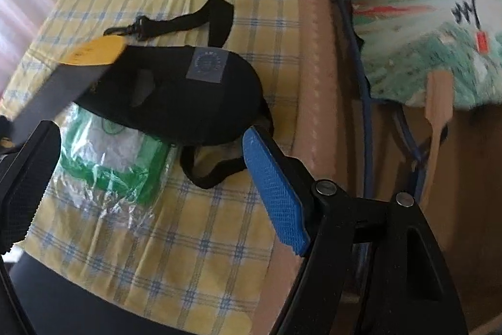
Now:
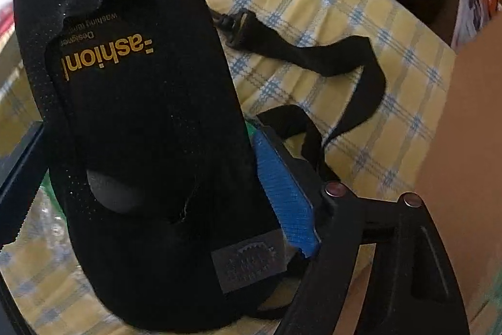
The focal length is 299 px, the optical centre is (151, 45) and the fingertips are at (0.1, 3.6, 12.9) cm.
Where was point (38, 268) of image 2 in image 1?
[74, 229]
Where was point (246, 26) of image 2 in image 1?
[143, 25]
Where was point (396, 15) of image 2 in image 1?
out of view
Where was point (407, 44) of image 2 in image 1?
out of view
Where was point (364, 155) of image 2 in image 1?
[249, 55]
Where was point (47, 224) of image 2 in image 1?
[70, 192]
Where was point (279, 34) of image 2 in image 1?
[165, 20]
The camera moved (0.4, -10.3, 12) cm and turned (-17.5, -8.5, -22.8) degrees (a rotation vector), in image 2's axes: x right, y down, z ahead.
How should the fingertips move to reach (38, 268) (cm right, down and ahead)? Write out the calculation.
Match in image 1: (74, 229)
Lens distortion: too large to triangulate
Estimated depth: about 16.2 cm
Right of the camera: about -8.3 cm
Down from the camera: about 16.2 cm
Offset = (right, down, depth) - fingertips = (-8.3, 16.2, 16.2) - (0.1, 3.6, 12.9) = (-8.4, 12.6, 3.3) cm
Between the fingers? no
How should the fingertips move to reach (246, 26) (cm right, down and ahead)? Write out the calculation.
Match in image 1: (143, 25)
Lens distortion: small
Corrected for the turn = (143, 25) rotated by (17.5, 8.5, 22.8) degrees = (216, -62)
Disparity in y = -62 - 26 = -88 px
Pixels from centre = -62 - 45 = -107 px
Depth = (focal length * move down - pixels from centre * move ahead) / disparity = (299 * (-10.3) - (-107) * 12) / (-88) = (-3079.7 - (-1284)) / (-88) = -1795.7 / (-88) = 20.4 cm
Right of the camera: about 6.8 cm
Down from the camera: about -1.3 cm
Offset = (right, down, depth) - fingertips = (6.8, -1.3, 20.4) - (0.1, 3.6, 12.9) = (6.7, -4.9, 7.5) cm
Between the fingers? no
